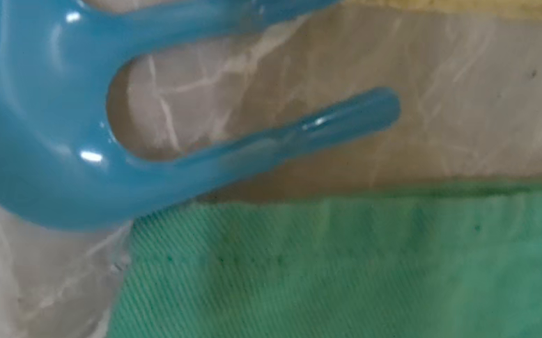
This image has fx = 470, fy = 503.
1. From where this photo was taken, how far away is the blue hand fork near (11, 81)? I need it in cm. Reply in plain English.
The depth of the blue hand fork near (11, 81) is 8.8 centimetres.
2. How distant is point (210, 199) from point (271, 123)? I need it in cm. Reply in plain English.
The segment joining point (271, 123) and point (210, 199) has a length of 2.5 centimetres.
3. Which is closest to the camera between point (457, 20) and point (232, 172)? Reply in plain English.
Comparing point (457, 20) and point (232, 172), the smaller distance from the camera belongs to point (232, 172).
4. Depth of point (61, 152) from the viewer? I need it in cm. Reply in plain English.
The distance between the lens and point (61, 152) is 9.1 centimetres.
